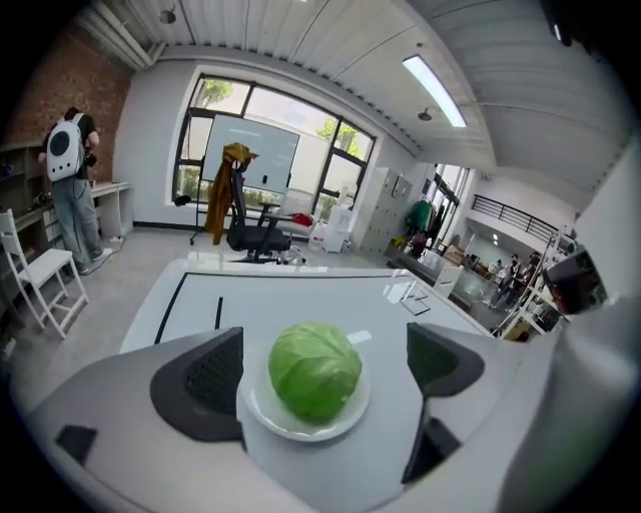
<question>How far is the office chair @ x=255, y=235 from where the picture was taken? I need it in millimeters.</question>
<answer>Around 1301 millimeters.</answer>
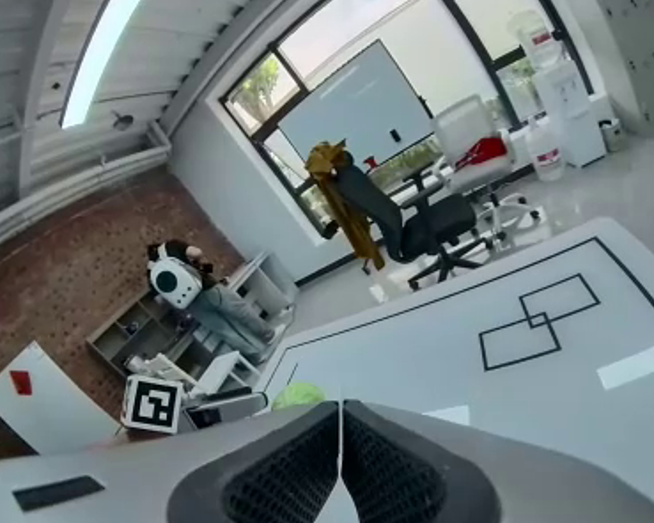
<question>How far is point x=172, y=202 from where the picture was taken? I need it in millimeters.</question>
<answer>Around 3201 millimeters.</answer>
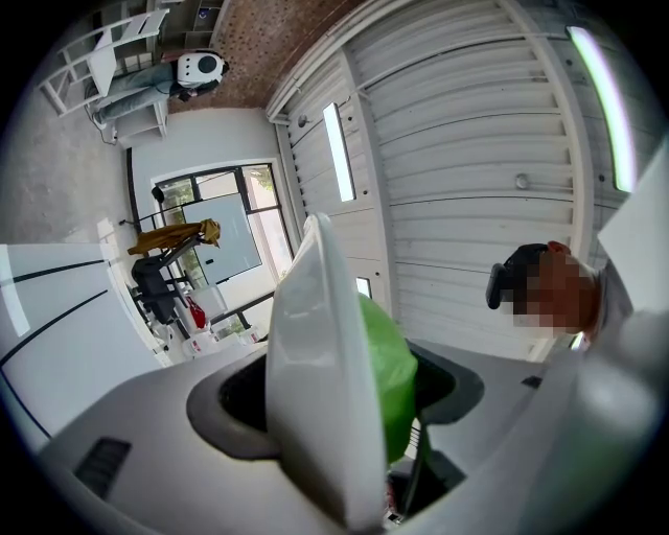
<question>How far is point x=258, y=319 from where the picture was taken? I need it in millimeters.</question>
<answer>Around 3058 millimeters.</answer>
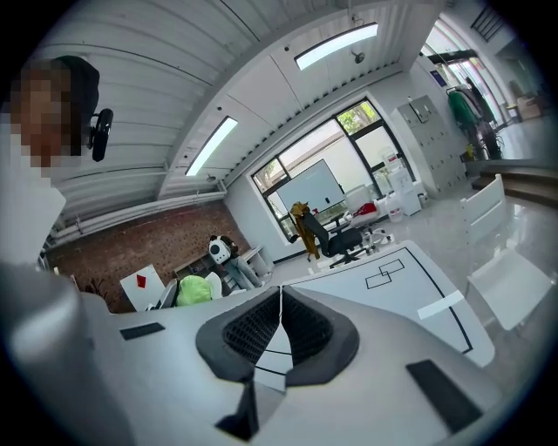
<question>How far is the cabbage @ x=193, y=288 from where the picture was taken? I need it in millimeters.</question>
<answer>Around 235 millimeters.</answer>
